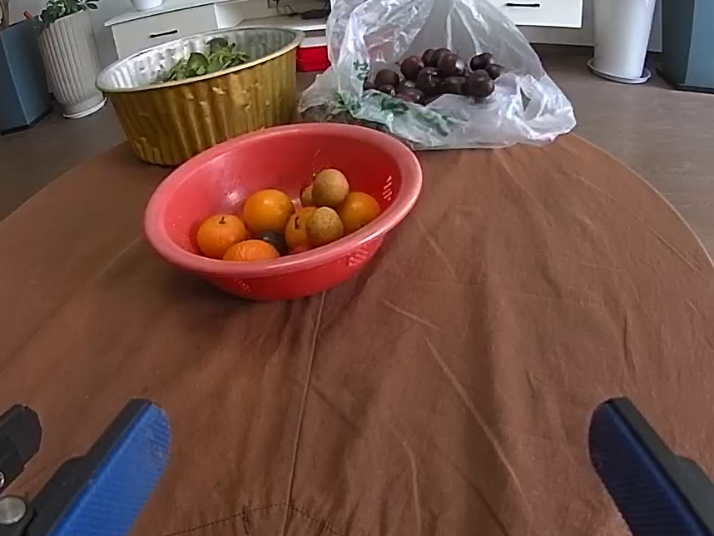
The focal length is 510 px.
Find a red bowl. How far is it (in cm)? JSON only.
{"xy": [216, 181], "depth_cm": 40.0}
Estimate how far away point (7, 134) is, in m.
2.134
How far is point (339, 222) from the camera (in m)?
0.326
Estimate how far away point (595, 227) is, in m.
0.381
